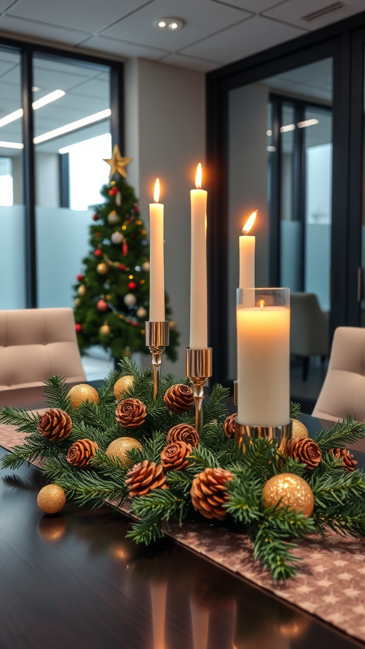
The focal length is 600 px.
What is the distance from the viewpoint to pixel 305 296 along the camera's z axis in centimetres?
381

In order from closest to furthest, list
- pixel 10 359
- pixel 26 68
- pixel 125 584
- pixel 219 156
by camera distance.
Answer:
pixel 125 584
pixel 10 359
pixel 26 68
pixel 219 156

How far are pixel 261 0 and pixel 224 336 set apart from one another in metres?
2.23

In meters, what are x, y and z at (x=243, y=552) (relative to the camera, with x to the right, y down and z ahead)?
(0.06, 0.24, 0.61)

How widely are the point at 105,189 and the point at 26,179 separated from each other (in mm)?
505

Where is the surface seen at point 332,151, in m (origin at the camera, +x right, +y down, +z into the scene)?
(0.89, -1.03, 3.55)

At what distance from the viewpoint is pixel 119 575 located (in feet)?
1.90

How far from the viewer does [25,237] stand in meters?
3.79

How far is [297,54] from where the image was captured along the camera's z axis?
373cm

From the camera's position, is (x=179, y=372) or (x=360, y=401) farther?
(x=179, y=372)

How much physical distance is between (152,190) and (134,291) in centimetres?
82

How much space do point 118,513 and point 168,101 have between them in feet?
12.8

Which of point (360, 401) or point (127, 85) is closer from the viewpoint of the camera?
point (360, 401)

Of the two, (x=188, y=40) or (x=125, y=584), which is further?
(x=188, y=40)

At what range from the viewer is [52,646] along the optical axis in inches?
18.4

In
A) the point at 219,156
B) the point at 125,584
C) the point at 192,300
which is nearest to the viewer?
the point at 125,584

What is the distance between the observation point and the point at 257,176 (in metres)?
4.16

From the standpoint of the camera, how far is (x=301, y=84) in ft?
12.4

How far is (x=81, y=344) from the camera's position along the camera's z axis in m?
3.63

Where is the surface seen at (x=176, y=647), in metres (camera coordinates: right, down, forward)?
(0.00, 0.25, 0.46)

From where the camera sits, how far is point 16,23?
11.2ft

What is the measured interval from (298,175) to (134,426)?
3.33m

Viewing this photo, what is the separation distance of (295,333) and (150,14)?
2.08 meters
